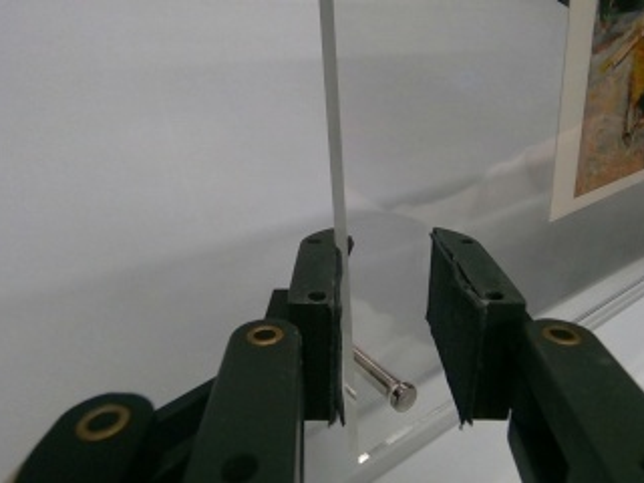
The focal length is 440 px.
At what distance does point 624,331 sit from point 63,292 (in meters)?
0.234

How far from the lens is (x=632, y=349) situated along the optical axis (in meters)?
0.189

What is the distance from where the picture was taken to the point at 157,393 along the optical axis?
0.135 m

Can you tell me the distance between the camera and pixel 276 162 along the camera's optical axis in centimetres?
21.9

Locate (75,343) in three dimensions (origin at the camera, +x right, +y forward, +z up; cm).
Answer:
(-7.7, 13.9, -3.2)

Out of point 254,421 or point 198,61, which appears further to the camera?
point 198,61

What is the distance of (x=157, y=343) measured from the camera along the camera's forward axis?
0.145m

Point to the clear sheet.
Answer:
[337, 202]

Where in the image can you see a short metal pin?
[383, 383]

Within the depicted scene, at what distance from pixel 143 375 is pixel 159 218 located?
0.067 m

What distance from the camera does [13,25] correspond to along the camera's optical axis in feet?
0.797

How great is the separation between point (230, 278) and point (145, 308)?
0.031 m

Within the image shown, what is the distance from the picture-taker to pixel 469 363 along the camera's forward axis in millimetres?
79

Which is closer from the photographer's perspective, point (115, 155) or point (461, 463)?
point (461, 463)

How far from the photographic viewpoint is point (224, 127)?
0.227 metres

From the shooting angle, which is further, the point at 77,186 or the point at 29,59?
the point at 29,59

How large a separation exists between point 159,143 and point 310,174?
2.87 inches

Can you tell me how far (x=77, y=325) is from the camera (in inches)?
5.65

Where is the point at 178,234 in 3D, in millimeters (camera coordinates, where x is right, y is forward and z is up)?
(-57, 176, 3)
